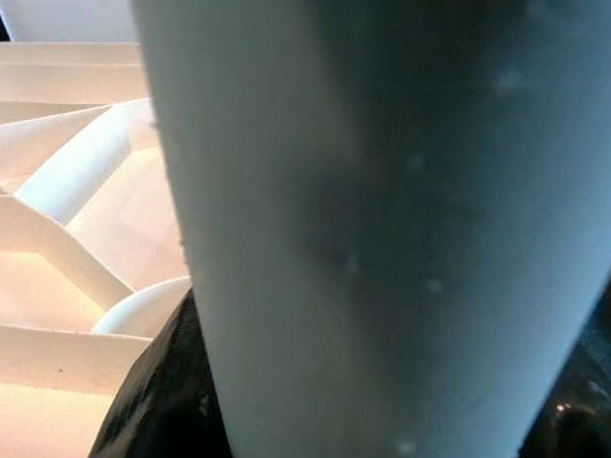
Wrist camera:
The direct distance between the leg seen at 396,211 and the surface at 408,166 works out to 5 mm.
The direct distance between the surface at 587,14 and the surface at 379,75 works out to 20 mm.
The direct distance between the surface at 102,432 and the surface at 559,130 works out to 65 mm.
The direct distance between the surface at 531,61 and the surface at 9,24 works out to 513 mm.
